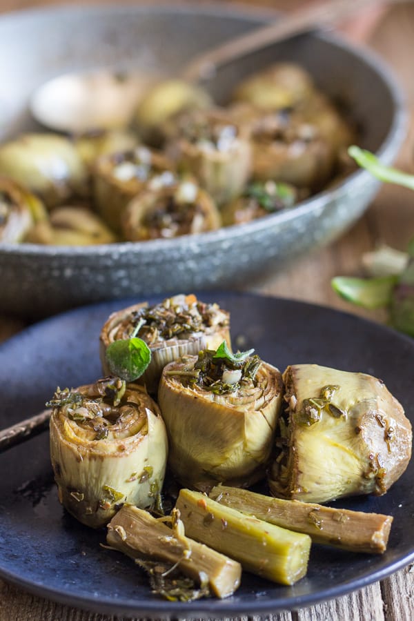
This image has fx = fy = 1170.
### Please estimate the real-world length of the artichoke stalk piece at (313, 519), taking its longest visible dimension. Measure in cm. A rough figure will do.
At its longest, the artichoke stalk piece at (313, 519) measures roughly 7 cm.

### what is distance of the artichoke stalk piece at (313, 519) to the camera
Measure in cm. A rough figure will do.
The distance from the camera to the artichoke stalk piece at (313, 519) is 44 cm.

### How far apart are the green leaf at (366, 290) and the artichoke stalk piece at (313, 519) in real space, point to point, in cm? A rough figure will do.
The Euclidean distance from the green leaf at (366, 290) to the artichoke stalk piece at (313, 519) measures 20 cm.

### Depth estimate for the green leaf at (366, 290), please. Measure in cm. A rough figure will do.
The green leaf at (366, 290) sits 62 cm from the camera.

